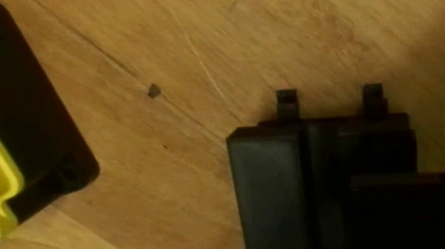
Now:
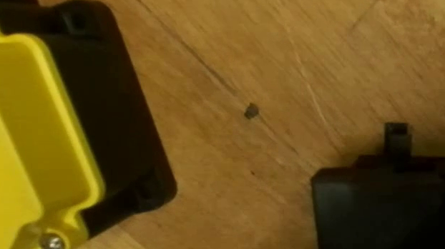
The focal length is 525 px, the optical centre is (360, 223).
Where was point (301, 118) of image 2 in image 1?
[200, 93]
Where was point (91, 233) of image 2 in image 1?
[20, 219]
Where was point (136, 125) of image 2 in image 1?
[47, 115]
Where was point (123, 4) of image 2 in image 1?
[15, 1]
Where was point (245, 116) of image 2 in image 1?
[149, 96]
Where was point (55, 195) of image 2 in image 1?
out of view
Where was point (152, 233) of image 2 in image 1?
[83, 209]
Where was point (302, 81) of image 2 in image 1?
[195, 59]
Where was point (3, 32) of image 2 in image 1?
out of view
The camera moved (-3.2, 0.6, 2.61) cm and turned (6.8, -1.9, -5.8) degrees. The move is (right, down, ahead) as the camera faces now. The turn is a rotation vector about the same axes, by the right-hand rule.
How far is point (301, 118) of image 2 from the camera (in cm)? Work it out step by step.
Match in image 1: (200, 93)
Lens distortion: small
With the camera's turn undone = (200, 93) rotated by (-6.8, 1.9, 5.8) degrees = (233, 144)
Disparity in x = 233 - 301 = -68 px
Pixels from centre = 233 - 360 = -127 px
Depth = (focal length * move right - pixels from centre * move ahead) / disparity = (525 * (-3.2) - (-127) * 2.61) / (-68) = (-1680 - (-331.47)) / (-68) = -1348.53 / (-68) = 19.8 cm
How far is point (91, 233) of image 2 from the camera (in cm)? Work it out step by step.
Match in image 1: (20, 219)
Lens distortion: small
With the camera's turn undone = (20, 219) rotated by (-6.8, 1.9, 5.8) degrees = (42, 248)
Disparity in x = 42 - 91 = -49 px
Pixels from centre = 42 - 360 = -318 px
Depth = (focal length * move right - pixels from centre * move ahead) / disparity = (525 * (-3.2) - (-318) * 2.61) / (-49) = (-1680 - (-829.98)) / (-49) = -850.02 / (-49) = 17.3 cm
